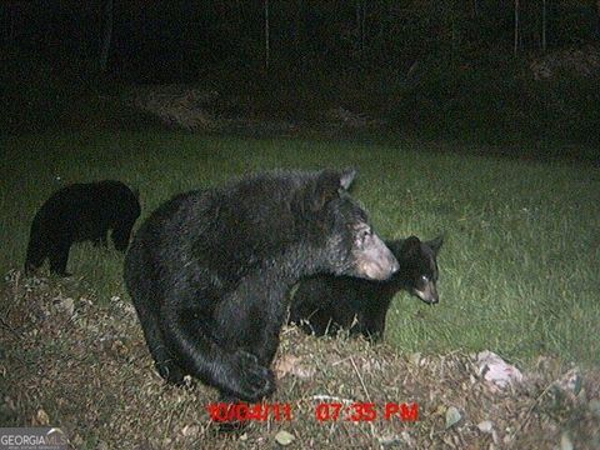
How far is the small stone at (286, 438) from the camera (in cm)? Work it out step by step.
Endpoints: (276, 434), (292, 442)
True size ≈ 9.6 cm
Size in pixels = √((292 − 276)² + (442 − 434)²) = 18 px
Focal length ≈ 770 px
Depth = focal length × true size ÷ size in pixels = 770 × 9.6 ÷ 18 = 410.7 cm
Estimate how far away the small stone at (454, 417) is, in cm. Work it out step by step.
Endpoints: (451, 406), (451, 426)
True size ≈ 10.4 cm
Size in pixels = 426 − 406 = 20 px
Depth = focal length × true size ÷ size in pixels = 770 × 10.4 ÷ 20 = 400.4 cm
